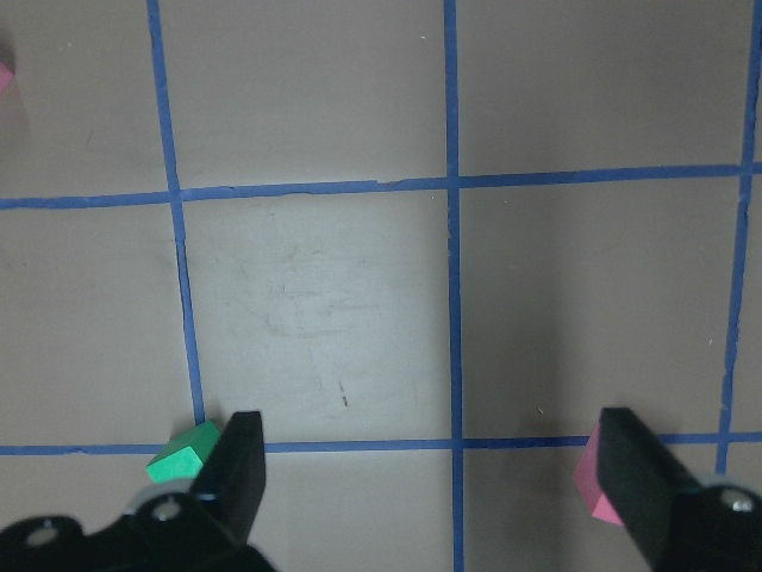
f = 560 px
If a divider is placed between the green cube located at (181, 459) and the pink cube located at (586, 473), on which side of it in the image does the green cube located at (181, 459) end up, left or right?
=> left
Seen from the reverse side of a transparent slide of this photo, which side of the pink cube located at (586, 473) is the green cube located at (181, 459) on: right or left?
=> right
